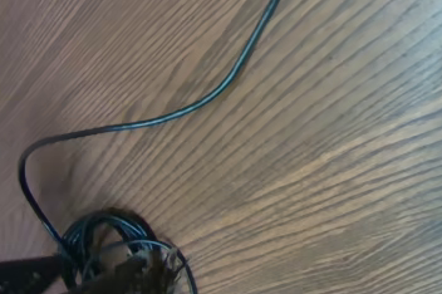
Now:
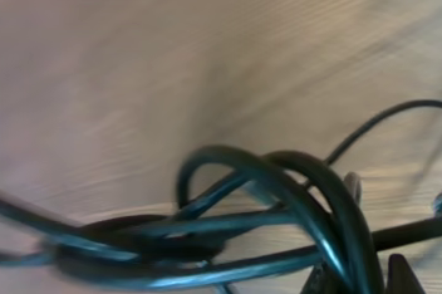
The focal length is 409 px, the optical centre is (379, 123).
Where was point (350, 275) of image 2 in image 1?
on the gripper
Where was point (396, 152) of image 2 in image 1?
[189, 220]
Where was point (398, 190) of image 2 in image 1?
[201, 250]
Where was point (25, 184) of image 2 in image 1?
out of view
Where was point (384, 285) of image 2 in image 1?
on the gripper
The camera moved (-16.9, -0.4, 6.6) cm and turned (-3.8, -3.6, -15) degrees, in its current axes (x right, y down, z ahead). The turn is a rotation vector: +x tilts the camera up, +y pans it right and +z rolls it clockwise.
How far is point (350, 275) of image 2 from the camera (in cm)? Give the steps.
In image 1: it moves with the camera, so can't triangulate
Estimated depth: about 7.4 cm
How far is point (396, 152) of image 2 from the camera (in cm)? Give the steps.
In image 1: (189, 220)
Lens distortion: small
With the camera's turn undone = (189, 220) rotated by (3.8, 3.6, 15) degrees = (206, 143)
Disparity in x = 206 - 396 = -190 px
Pixels from centre = 206 - 379 = -173 px
Depth = (focal length * move right - pixels from centre * move ahead) / disparity = (409 * (-16.9) - (-173) * 6.6) / (-190) = (-6912.1 - (-1141.8)) / (-190) = -5770.3 / (-190) = 30.4 cm
